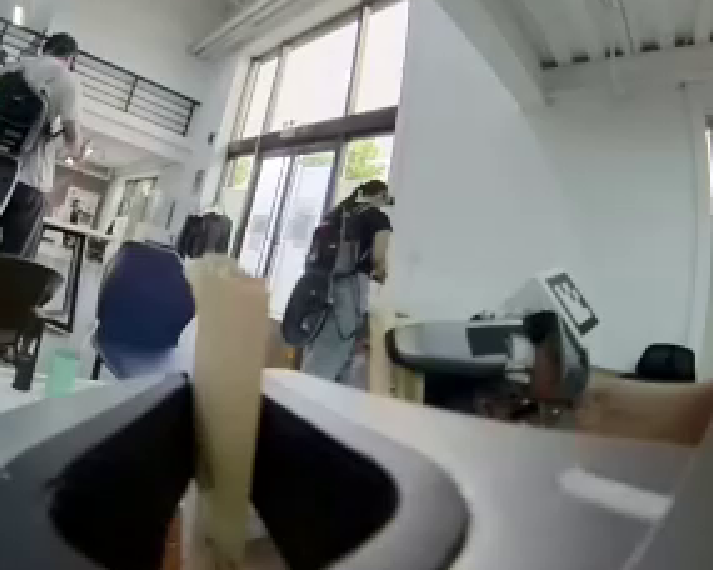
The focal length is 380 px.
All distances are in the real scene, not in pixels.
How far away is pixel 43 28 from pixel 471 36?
6.292m

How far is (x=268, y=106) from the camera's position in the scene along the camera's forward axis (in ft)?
16.531

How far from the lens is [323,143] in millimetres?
4270

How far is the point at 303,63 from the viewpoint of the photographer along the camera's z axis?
4753mm

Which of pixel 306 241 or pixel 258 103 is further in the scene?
pixel 258 103

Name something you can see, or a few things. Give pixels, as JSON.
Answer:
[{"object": "handle", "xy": [226, 411]}]

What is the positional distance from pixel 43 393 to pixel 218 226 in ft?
14.974

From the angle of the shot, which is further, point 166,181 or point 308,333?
point 166,181

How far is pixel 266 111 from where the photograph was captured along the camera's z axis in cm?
508.8

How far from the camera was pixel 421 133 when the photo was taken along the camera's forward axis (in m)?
3.199

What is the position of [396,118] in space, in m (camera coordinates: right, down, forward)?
(0.438, -1.497, 3.414)

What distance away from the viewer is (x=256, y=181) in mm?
5081

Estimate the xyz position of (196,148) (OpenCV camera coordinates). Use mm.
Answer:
(-2561, -2247, 5584)

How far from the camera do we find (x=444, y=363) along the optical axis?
26.0 centimetres

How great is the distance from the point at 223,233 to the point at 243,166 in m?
1.152

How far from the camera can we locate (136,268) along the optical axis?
1240mm

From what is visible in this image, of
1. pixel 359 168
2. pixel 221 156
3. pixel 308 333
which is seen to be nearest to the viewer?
pixel 308 333

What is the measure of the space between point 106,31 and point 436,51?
5080mm
